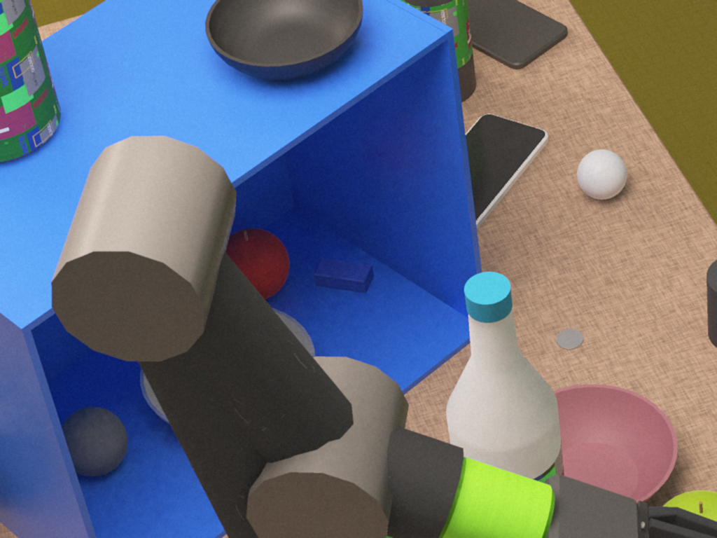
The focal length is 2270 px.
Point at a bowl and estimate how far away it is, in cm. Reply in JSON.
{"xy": [282, 34], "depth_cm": 166.4}
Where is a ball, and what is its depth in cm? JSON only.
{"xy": [94, 440], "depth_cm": 175.4}
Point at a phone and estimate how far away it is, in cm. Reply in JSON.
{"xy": [512, 31], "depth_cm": 213.0}
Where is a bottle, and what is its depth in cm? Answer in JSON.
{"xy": [503, 391], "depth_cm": 150.2}
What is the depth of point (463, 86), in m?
2.07
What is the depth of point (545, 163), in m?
2.00
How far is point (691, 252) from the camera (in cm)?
189.8
